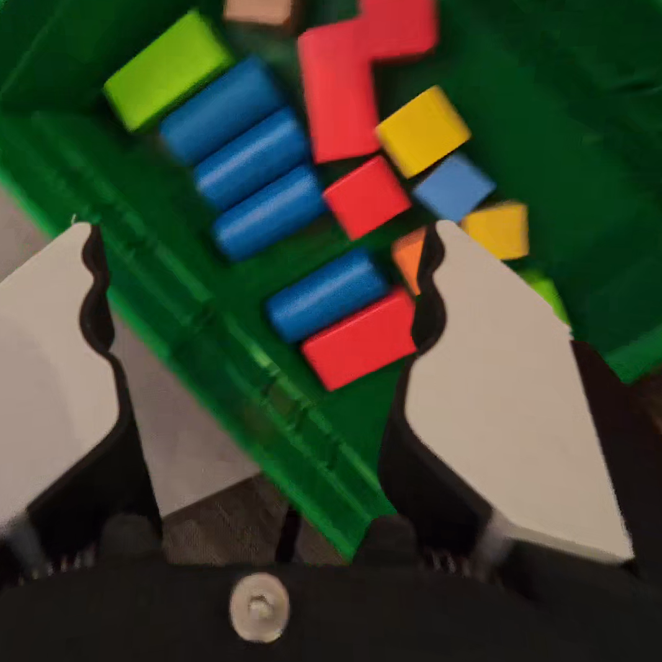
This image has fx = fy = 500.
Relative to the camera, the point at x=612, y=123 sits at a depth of 22.5 cm.
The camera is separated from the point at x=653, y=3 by 14.9 cm.
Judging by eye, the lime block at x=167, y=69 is 22.6 cm from the camera.
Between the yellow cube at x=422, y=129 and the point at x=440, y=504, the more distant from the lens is the yellow cube at x=422, y=129.
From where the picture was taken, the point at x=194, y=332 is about 23.1 cm away.
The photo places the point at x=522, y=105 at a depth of 24.8 cm.
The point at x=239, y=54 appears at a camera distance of 24.7 cm.
